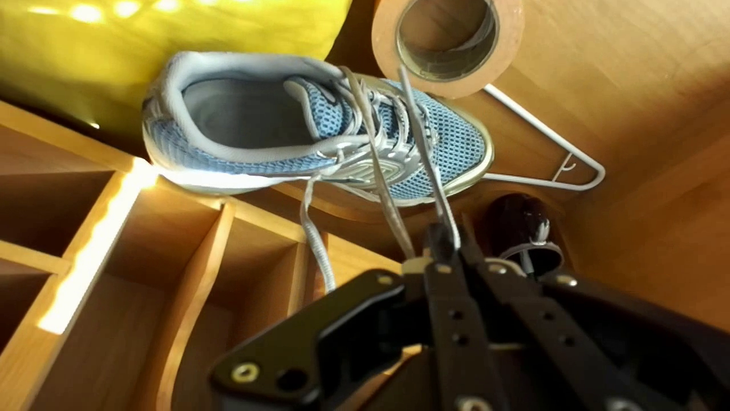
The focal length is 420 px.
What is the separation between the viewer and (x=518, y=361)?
91 mm

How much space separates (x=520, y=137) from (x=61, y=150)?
0.413 m

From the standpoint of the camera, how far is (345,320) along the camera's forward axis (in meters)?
0.101

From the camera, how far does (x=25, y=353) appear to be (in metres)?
0.200

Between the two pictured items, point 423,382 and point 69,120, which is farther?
point 69,120

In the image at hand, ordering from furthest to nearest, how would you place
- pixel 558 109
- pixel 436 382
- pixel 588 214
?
pixel 588 214, pixel 558 109, pixel 436 382

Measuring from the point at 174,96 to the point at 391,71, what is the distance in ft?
0.623

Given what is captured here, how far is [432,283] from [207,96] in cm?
19.9

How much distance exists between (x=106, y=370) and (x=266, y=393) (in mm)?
337

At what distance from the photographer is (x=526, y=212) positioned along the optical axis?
0.451m

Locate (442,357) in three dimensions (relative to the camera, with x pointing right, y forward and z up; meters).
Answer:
(0.015, 0.082, -0.030)

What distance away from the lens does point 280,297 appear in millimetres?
316

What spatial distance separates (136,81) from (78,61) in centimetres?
3.3

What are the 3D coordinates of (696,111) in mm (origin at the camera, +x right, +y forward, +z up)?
(337, 429, 97)

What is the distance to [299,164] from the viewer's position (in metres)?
0.251

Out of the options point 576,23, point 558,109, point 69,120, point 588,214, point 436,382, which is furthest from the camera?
point 588,214

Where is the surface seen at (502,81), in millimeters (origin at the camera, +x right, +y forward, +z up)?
(133, 411, 122)

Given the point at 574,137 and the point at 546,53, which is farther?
the point at 574,137

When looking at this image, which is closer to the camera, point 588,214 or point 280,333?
point 280,333

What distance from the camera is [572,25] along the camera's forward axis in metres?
0.372

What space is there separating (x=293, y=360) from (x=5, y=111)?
279mm

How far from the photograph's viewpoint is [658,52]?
1.273 feet

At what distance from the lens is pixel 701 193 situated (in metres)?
0.400
